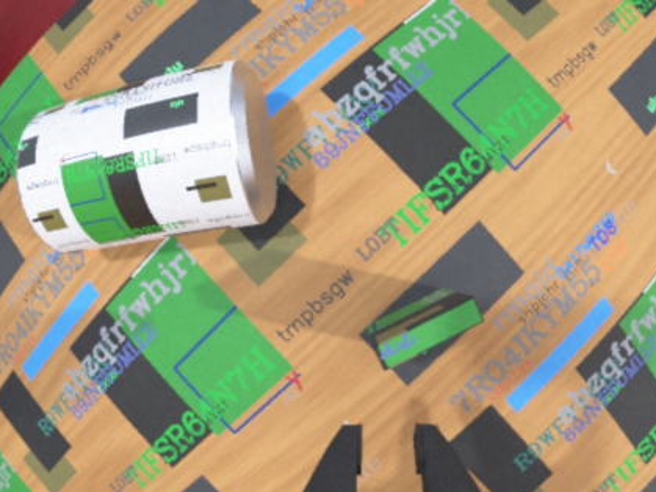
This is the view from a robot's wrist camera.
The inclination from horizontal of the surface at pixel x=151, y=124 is 4 deg.
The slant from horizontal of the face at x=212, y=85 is 24 deg.
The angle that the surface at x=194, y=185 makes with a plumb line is 51 deg.
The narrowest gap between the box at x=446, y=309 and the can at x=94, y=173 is 67 mm.
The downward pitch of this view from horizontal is 86 deg.
